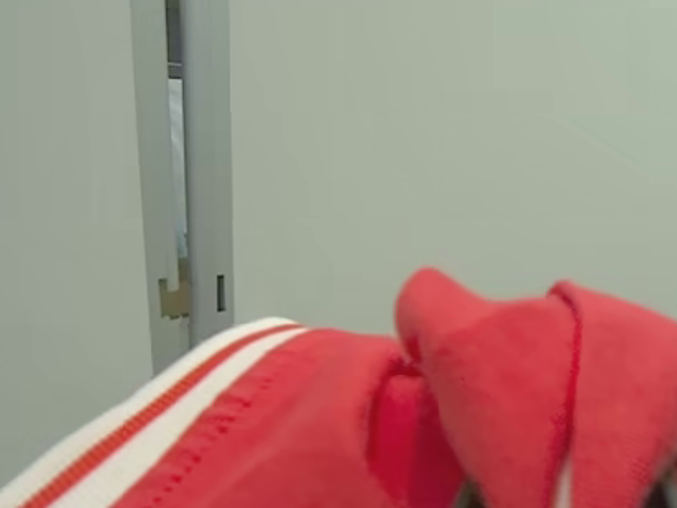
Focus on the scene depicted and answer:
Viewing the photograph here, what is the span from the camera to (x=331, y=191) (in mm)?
830

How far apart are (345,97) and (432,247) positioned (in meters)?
0.197

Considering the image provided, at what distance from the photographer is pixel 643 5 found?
1.119m

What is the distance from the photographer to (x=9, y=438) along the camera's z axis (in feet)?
2.214

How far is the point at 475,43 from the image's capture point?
92.1cm

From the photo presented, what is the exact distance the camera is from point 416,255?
0.909m

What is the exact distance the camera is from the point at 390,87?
856 millimetres

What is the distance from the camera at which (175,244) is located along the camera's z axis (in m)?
0.745

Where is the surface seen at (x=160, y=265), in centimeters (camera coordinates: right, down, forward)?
(-14.4, 1.2, 73.9)

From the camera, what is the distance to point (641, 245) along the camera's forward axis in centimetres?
121.4

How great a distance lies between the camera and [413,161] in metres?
0.891

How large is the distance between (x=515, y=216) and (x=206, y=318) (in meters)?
0.427

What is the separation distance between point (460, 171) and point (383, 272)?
0.154 metres

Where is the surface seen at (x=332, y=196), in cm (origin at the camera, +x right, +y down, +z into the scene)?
(-0.2, -5.5, 83.4)

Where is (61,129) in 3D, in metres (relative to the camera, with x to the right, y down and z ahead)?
(-0.196, -0.088, 0.676)
